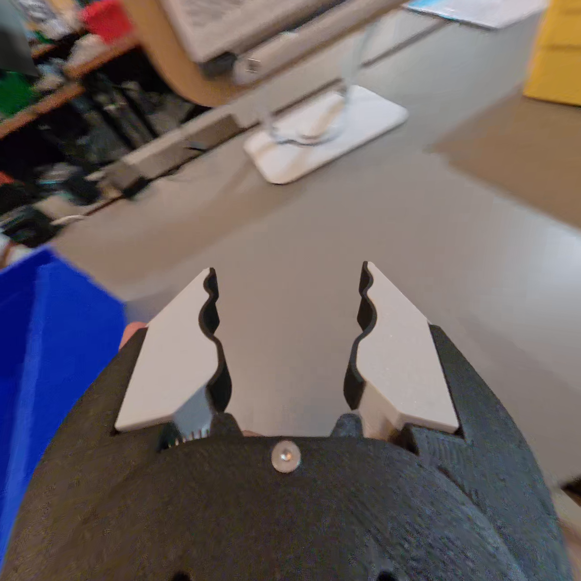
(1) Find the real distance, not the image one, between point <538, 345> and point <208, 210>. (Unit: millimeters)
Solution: ~402 millimeters
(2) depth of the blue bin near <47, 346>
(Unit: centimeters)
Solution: ~18.4 centimeters
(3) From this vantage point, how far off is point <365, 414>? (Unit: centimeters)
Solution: ~7.2 centimeters
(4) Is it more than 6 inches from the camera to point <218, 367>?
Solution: no
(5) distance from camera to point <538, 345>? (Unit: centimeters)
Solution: ~18.0 centimeters
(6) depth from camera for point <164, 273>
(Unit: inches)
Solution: ~13.2 inches
